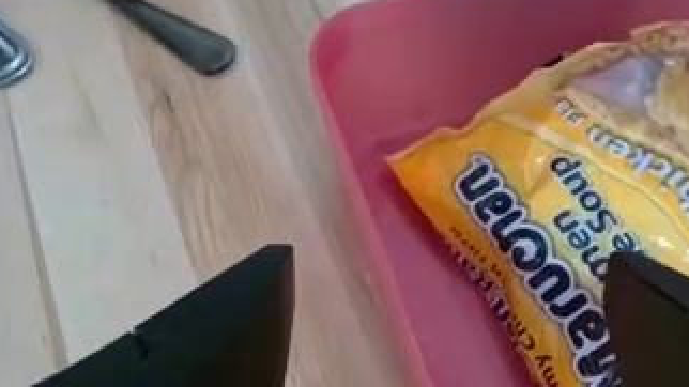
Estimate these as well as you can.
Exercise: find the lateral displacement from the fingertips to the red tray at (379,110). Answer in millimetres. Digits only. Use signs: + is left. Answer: 14
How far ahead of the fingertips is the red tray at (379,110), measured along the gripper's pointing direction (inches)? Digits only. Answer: 5.2
